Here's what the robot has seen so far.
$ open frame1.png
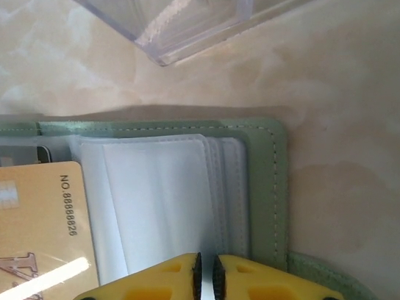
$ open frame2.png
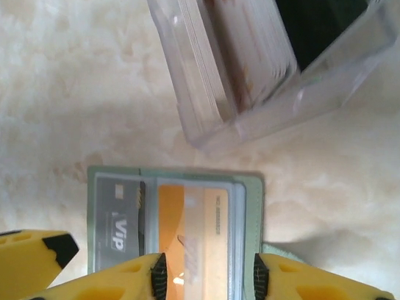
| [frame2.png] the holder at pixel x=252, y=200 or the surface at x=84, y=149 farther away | surface at x=84, y=149 |
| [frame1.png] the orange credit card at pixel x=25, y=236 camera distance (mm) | 112 |
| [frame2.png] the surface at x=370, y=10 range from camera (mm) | 94 |
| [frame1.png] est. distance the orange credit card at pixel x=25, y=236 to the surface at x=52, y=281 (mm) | 22 |
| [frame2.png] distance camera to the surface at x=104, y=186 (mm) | 242 |
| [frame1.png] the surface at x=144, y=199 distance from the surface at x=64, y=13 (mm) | 74 |
